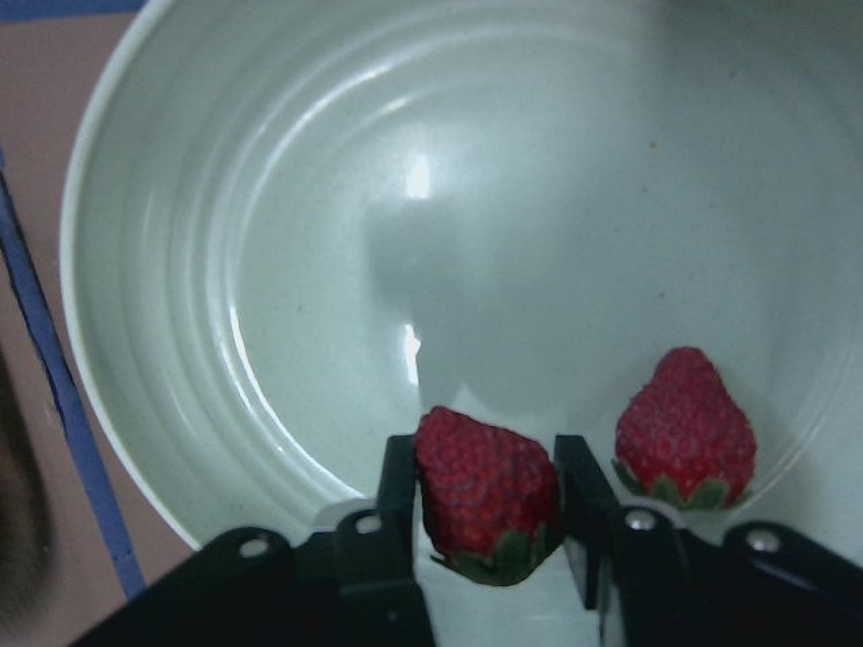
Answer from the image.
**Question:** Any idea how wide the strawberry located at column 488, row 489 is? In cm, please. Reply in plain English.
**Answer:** The strawberry located at column 488, row 489 is roughly 3.0 centimetres across.

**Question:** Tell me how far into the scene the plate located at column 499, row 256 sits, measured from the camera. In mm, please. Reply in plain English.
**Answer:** The plate located at column 499, row 256 has a depth from the camera of 146 millimetres.

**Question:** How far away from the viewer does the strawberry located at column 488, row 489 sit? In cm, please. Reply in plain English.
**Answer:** Looking through the camera, the strawberry located at column 488, row 489 is about 13.1 centimetres away.

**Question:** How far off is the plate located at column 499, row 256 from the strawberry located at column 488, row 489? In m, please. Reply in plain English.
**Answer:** A string stretched from the strawberry located at column 488, row 489 to the plate located at column 499, row 256 would measure 0.052 metres.

